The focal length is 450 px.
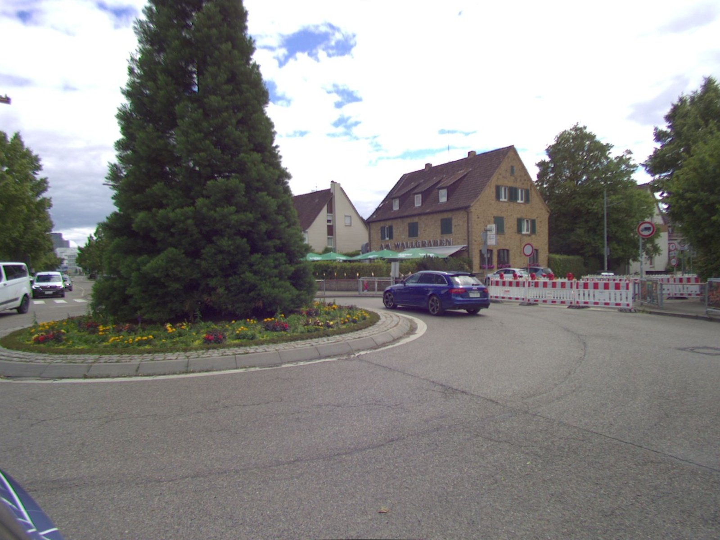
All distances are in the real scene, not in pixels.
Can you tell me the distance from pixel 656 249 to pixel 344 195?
35863mm

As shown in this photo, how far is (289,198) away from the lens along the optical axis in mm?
12075

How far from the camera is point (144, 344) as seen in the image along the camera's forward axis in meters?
8.69

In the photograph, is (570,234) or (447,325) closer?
(447,325)

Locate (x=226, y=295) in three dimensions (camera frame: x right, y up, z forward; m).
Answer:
(-3.18, -0.59, 10.73)

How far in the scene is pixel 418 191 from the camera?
4439cm

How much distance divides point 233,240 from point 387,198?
4155 cm

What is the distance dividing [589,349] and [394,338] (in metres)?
3.93

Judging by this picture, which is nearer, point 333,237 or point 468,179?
point 468,179

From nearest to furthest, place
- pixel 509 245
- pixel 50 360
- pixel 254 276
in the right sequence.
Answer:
pixel 50 360 → pixel 254 276 → pixel 509 245

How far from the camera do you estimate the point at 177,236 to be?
34.2 ft

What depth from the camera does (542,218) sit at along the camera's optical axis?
142 ft

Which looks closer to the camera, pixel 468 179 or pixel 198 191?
pixel 198 191

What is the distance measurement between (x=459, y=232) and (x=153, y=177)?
30959mm

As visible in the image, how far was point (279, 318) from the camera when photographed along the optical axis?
10.4 metres

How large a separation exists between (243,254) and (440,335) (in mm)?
5129

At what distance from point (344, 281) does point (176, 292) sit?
16.2 meters

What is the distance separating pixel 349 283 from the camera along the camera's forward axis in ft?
96.1

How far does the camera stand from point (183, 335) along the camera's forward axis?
366 inches

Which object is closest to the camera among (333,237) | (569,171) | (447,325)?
(447,325)

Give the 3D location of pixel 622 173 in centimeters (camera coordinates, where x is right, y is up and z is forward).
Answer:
(2917, 1050, 4938)

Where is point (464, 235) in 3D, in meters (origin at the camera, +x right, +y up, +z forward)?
(8.89, 2.90, 38.14)

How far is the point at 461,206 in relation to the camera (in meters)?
38.4
